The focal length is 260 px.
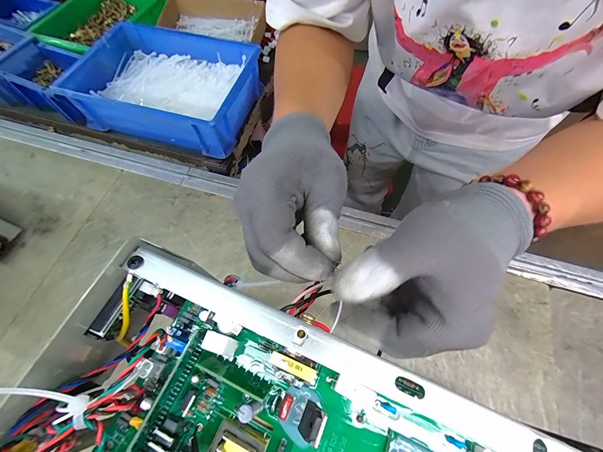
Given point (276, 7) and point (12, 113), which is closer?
point (276, 7)

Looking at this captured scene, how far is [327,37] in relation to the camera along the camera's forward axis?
29.3cm

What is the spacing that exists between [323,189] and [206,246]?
0.936ft

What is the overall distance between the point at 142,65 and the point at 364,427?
2.173 ft

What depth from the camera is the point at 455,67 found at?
0.852ft

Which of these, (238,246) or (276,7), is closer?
(276,7)

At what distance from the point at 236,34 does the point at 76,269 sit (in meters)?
0.549

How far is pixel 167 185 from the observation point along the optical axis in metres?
0.453

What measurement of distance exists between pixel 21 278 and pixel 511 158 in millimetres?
830

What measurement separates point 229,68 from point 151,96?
0.150 m

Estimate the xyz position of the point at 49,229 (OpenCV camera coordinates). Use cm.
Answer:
(-41.0, 0.5, 42.7)

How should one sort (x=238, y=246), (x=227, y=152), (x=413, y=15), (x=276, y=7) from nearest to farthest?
(x=413, y=15), (x=276, y=7), (x=238, y=246), (x=227, y=152)

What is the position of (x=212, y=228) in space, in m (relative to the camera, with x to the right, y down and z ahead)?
(-0.140, 0.004, 0.416)

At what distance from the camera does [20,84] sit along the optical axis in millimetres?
465

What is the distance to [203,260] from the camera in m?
0.391

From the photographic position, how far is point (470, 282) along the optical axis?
0.137 m

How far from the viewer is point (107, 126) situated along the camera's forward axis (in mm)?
485

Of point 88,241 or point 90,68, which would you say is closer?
point 88,241

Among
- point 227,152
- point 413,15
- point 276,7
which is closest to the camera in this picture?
point 413,15

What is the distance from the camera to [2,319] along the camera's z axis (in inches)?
14.36

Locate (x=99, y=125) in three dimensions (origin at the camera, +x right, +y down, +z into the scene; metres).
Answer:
(-0.371, -0.185, 0.481)

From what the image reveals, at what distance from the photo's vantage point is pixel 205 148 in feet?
1.454

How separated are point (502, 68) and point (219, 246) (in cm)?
38.9
